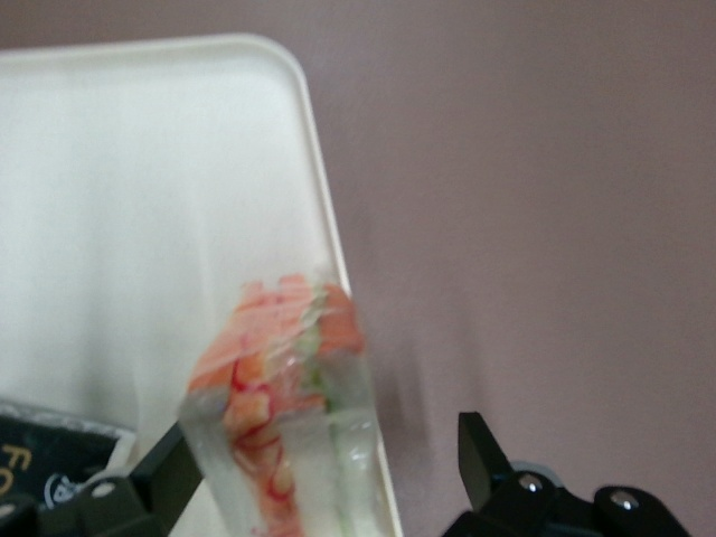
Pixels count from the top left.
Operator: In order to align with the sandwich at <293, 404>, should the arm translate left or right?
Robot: left
